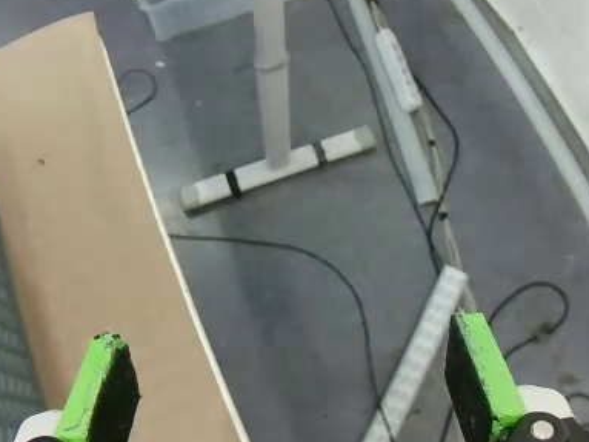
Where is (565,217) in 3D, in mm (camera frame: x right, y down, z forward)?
(694, -7, 1326)

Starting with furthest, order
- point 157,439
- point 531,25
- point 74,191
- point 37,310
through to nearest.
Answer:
point 531,25, point 74,191, point 37,310, point 157,439

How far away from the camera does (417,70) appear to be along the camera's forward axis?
149.3 cm

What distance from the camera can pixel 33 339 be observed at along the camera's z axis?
1.161ft

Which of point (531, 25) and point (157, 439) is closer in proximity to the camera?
point (157, 439)

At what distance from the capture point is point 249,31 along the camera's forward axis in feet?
5.104

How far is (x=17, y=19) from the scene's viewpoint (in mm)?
1603

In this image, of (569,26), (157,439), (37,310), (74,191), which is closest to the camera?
(157,439)

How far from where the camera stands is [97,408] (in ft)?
0.353

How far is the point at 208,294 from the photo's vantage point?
1.285 m

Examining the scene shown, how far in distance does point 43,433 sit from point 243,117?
4.555 ft

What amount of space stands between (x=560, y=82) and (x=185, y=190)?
1.012m

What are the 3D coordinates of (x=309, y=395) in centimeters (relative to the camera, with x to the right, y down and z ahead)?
(3.3, 38.3, 119.6)

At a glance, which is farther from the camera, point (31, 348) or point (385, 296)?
point (385, 296)

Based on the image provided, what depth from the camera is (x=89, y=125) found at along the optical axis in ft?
1.360

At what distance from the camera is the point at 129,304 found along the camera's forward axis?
36.3cm

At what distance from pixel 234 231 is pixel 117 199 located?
94.9 centimetres

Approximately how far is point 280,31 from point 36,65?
21.08 inches

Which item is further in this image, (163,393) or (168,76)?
(168,76)

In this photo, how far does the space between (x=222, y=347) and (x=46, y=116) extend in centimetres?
90.2

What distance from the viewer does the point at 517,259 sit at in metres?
1.290

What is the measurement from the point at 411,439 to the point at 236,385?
0.405m

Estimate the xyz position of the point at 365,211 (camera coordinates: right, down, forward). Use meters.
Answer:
(0.171, -0.022, 1.348)
